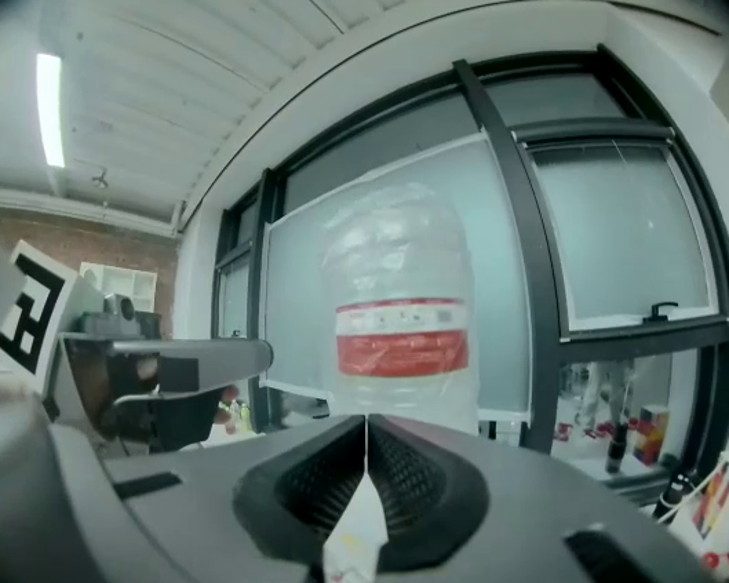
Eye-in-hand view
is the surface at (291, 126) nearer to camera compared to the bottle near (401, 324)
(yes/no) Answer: no
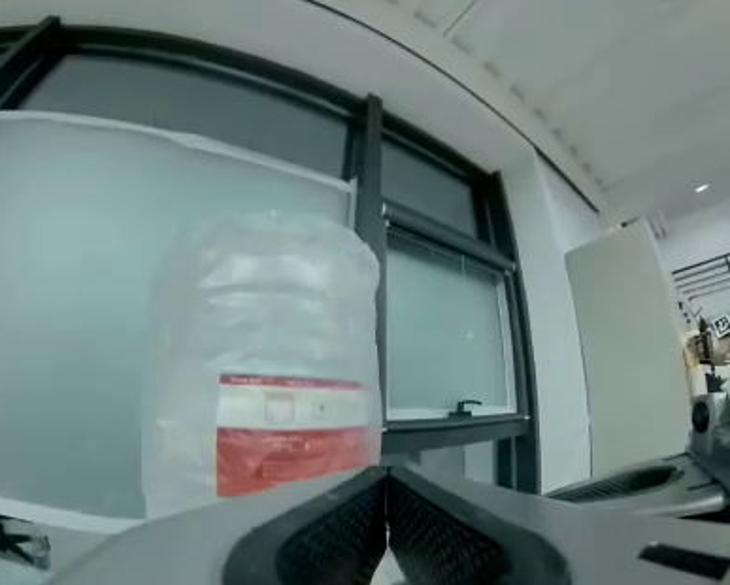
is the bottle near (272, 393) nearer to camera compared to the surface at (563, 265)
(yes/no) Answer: yes
